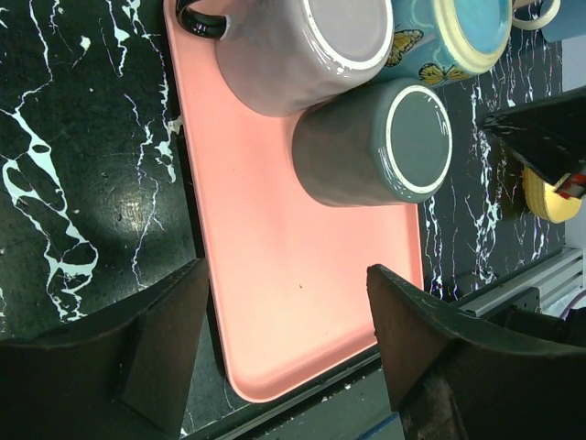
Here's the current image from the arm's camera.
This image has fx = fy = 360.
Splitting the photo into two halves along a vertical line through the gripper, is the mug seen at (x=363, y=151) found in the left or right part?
right
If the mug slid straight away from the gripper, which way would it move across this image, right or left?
right
